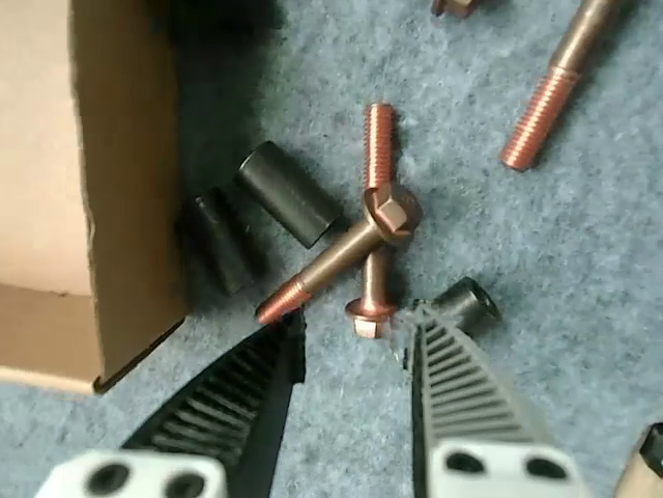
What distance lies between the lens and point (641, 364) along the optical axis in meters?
0.15

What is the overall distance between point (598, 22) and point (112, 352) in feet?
0.54

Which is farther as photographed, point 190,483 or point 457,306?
point 457,306

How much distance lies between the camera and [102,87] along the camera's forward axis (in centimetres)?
12.2

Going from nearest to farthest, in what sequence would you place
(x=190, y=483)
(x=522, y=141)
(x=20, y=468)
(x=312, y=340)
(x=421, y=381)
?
(x=190, y=483)
(x=421, y=381)
(x=522, y=141)
(x=312, y=340)
(x=20, y=468)

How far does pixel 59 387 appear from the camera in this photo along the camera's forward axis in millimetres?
140

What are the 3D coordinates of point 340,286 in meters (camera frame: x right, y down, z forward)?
(0.003, 0.014, 0.169)

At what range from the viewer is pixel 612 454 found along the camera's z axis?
0.541ft

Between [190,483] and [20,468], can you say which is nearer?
[190,483]

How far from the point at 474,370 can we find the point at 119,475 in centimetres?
7.0

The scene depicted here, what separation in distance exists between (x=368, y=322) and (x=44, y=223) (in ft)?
0.44

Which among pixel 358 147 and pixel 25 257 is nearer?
pixel 358 147

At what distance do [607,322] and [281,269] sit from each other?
11.1cm

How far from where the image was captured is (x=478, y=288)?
0.15 m

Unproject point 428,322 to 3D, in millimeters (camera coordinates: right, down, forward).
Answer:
(24, 19, 118)

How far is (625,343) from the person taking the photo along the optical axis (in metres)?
0.15

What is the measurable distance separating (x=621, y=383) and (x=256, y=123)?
15.0 centimetres

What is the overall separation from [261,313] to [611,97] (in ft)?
0.43

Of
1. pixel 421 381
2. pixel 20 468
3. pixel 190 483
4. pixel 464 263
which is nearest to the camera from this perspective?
pixel 190 483

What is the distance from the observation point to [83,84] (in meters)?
0.12

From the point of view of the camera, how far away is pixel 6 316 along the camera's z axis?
6.76 inches

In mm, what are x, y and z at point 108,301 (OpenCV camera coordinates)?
(-64, 15, 134)

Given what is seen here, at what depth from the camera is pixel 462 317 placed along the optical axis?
0.14 metres
